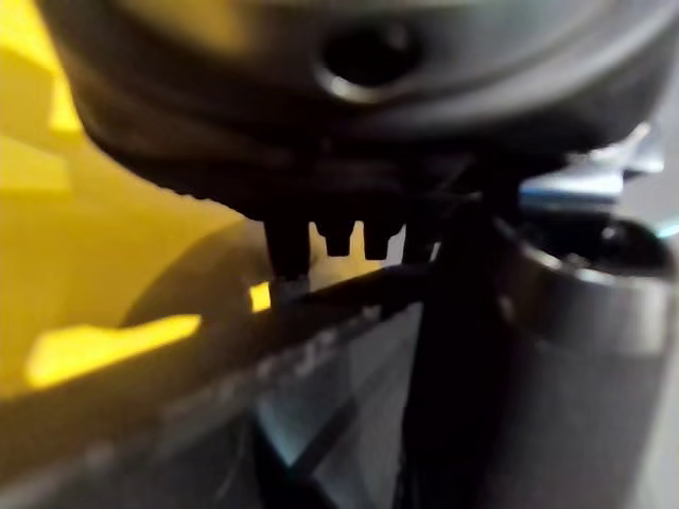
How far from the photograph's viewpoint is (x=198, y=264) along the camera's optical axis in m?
0.113

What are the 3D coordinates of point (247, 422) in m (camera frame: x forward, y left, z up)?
(0.084, 0.028, -0.039)

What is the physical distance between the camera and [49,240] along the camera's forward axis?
0.079m

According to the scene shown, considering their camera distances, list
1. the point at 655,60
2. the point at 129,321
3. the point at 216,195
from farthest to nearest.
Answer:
the point at 129,321
the point at 216,195
the point at 655,60

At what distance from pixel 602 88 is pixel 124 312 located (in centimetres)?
11.5

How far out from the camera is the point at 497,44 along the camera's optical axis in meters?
0.037

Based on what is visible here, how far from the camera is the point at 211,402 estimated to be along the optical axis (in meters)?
0.077

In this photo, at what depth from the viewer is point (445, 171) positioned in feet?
0.178

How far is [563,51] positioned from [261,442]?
0.101 m

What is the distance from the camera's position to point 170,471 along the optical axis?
0.068 meters

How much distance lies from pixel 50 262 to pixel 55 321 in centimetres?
1.5

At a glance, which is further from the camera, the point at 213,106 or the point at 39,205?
the point at 39,205

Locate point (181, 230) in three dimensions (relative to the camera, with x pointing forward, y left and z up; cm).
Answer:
(11.1, 6.0, 1.5)

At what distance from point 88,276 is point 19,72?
0.181 ft

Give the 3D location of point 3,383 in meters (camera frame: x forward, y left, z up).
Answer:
(0.069, 0.078, -0.024)

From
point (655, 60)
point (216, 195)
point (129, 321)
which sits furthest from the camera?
point (129, 321)

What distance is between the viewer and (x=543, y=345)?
0.043m

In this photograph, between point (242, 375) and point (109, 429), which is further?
point (242, 375)

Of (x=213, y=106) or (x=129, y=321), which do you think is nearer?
(x=213, y=106)

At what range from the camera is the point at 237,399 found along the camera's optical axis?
0.270 ft

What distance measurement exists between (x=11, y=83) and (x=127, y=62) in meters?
0.069

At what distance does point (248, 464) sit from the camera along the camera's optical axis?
8.1 cm

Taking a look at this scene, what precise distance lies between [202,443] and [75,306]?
48mm
